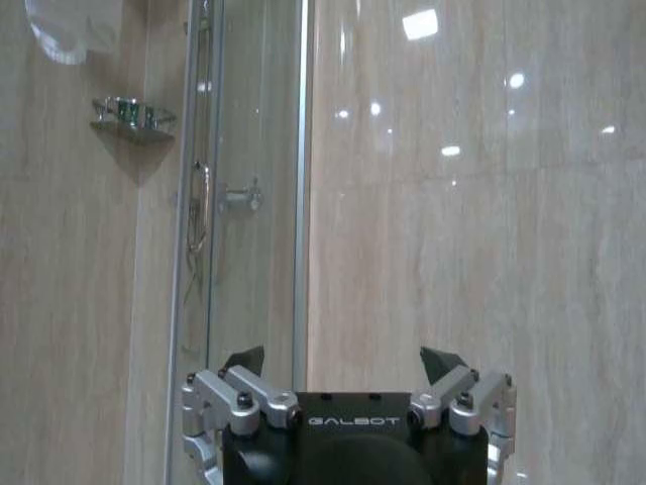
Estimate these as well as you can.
Q1. the spot at pixel column 119, row 247 vs the spot at pixel column 38, row 207, which is further away
A1. the spot at pixel column 119, row 247

Q2. the spot at pixel column 426, row 238 vs the spot at pixel column 382, row 443, which is further away
A2. the spot at pixel column 426, row 238

Q3. What distance is the spot at pixel column 341, row 175 from the camera at?
A3. 104.0 cm

Q4. how far is it the spot at pixel column 38, row 207 to the spot at pixel column 382, row 443
A4. 147.8 cm

Q5. How far from the camera would you say the spot at pixel column 23, row 99 is?
A5. 112.6 cm

